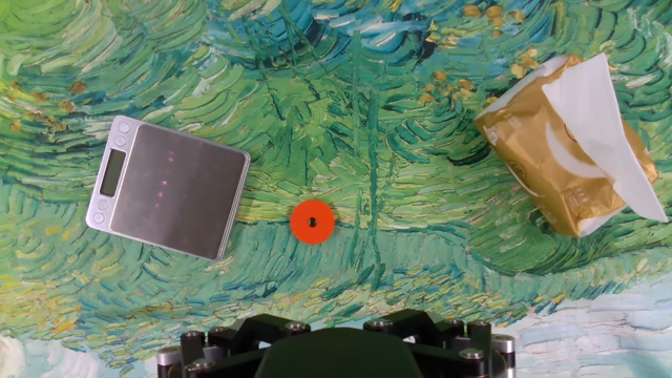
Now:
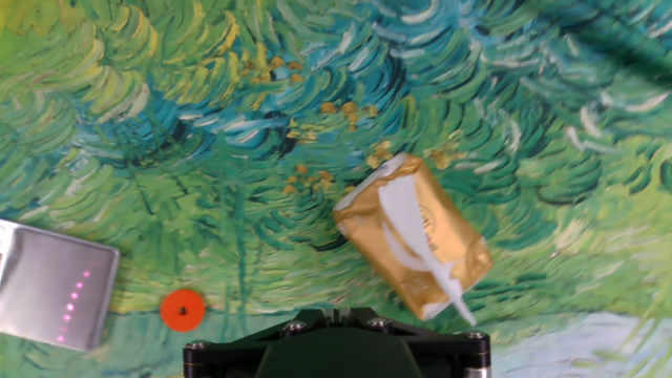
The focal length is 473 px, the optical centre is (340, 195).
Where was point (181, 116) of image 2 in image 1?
[316, 15]
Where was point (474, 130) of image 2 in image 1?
[626, 42]
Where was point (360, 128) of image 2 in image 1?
[505, 34]
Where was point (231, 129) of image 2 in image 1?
[367, 31]
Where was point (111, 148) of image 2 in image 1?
[242, 47]
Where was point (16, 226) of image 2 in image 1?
[141, 123]
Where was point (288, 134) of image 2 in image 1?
[427, 39]
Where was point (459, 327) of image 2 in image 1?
[604, 253]
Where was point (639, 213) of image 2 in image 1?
out of view
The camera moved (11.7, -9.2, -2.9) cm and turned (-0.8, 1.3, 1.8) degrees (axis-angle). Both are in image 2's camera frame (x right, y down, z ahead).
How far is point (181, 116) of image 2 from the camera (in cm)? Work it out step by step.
In image 1: (316, 15)
Lens distortion: small
Without the rotation = (316, 15) rotated by (0.8, -1.3, -1.8) degrees = (299, 8)
Disparity in x = 299 − 181 = 118 px
Pixels from centre = 299 − 340 = -41 px
Depth = (focal length × move right − pixels from centre × move ahead) / disparity = (473 × 11.7 − (-41) × (-2.9)) / 118 = (5534.1 − 118.9) / 118 = 5415.2 / 118 = 45.9 cm
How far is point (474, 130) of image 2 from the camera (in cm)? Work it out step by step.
In image 1: (626, 42)
Lens distortion: small
Without the rotation = (626, 42) rotated by (0.8, -1.3, -1.8) degrees = (608, 28)
Disparity in x = 608 − 474 = 134 px
Pixels from centre = 608 − 340 = 268 px
Depth = (focal length × move right − pixels from centre × move ahead) / disparity = (473 × 11.7 − 268 × (-2.9)) / 134 = (5534.1 − (-777.2)) / 134 = 6311.3 / 134 = 47.1 cm
